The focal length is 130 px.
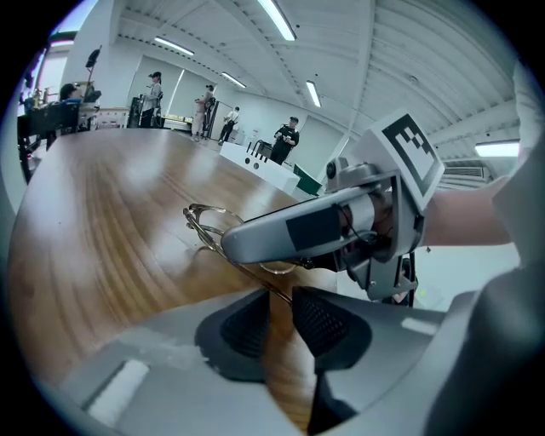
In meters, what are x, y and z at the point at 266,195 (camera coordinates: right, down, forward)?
(-0.026, -0.072, 0.352)

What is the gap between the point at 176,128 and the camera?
3534 millimetres

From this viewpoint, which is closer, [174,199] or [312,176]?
[174,199]

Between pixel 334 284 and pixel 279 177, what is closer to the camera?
pixel 334 284

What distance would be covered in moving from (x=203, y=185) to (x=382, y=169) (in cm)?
28.5

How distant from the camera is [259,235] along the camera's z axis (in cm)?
9.9

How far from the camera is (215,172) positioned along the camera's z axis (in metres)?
0.320

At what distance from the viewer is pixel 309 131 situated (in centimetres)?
389.1

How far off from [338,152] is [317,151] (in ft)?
2.412

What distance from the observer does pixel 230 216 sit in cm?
19.6

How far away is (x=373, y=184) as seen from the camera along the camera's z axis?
0.091m

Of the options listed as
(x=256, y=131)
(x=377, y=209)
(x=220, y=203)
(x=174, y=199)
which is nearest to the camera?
(x=377, y=209)

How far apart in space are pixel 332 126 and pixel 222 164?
190.91 inches

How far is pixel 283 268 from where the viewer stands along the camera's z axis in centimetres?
16.9

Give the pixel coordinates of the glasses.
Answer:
[203, 227]

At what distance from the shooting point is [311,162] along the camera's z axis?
4.233 metres

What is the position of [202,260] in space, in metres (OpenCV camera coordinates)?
(-0.077, 0.041, 0.121)

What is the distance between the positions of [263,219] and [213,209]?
12.4cm
